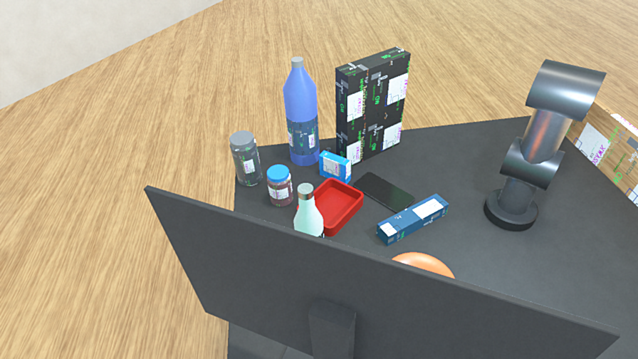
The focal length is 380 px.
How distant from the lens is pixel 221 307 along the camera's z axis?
0.658 metres

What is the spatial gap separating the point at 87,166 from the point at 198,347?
141.6cm

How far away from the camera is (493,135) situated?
1181mm

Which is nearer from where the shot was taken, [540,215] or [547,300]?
[547,300]

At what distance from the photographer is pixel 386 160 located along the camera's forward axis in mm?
1114

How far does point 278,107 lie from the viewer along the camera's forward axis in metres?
2.632

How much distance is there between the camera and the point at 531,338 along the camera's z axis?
0.376 meters

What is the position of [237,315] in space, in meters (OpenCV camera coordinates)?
(-0.141, 0.234, 0.652)

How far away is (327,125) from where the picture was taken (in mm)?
2447

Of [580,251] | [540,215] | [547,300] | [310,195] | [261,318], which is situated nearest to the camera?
[261,318]

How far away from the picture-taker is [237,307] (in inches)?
24.74

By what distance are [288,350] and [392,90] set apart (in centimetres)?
68.4

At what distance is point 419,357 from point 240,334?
0.390 meters

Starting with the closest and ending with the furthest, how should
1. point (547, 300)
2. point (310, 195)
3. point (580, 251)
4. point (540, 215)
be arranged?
point (310, 195)
point (547, 300)
point (580, 251)
point (540, 215)

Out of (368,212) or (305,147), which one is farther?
(305,147)

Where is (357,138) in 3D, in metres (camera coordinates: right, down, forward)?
(0.105, -0.113, 1.040)

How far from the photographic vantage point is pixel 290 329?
60.2 centimetres

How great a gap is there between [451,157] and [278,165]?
1.696 ft

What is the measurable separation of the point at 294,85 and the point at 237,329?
0.578 meters

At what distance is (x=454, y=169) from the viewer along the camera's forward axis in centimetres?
107.5

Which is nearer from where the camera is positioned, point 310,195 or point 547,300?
point 310,195

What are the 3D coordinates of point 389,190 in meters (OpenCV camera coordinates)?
(0.190, 0.030, 1.012)

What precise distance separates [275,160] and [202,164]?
120.8 centimetres
